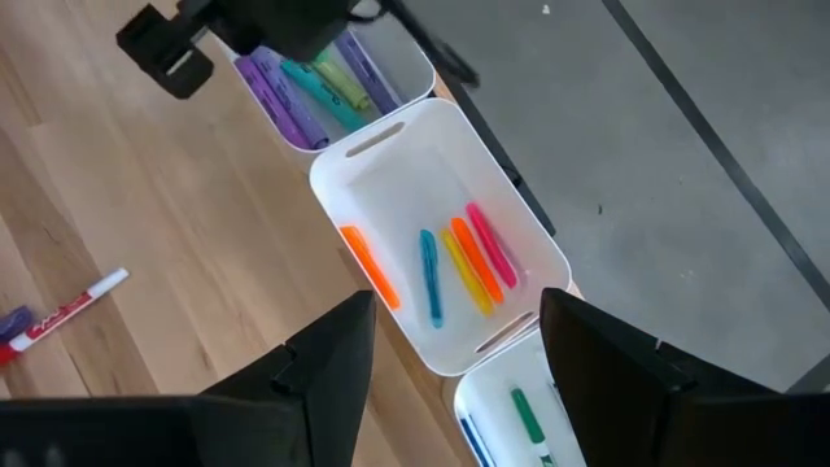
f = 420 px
Query: My fingers vs the teal marker at pixel <301, 73>: how far apart, left to right (meters)?
Result: 0.124m to the left.
Query: Across and up/down, how far is the green marker at pixel <520, 401> from where the TCP is pointing (meters)?
Result: 0.077m to the right, 0.213m down.
Query: Looking at the fingertips, which is closer: the red marker at pixel <21, 343> or the yellow marker at pixel <476, 291>?
Result: The yellow marker.
Query: Looking through the wrist camera, do I go up or down to face the teal marker at pixel <301, 73> head-on?
Result: Up.
Query: How far forward of the tool tip is the teal marker at pixel <301, 73>, along the tool axis (meters)?
Result: 0.326m.
